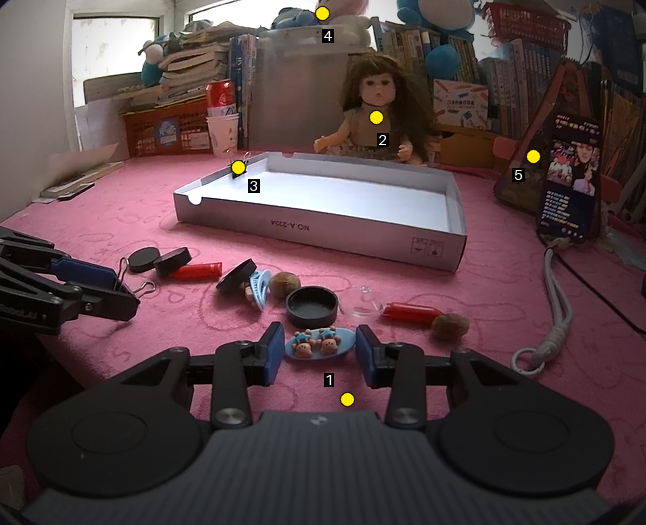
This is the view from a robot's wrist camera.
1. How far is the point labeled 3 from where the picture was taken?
16.1 inches.
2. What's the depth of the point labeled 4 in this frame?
22.4 inches.
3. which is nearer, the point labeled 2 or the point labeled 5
The point labeled 5.
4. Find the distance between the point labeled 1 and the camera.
5.5 inches.
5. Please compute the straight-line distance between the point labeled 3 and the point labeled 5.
17.0 inches.
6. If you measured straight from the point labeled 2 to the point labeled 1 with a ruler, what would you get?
19.6 inches.
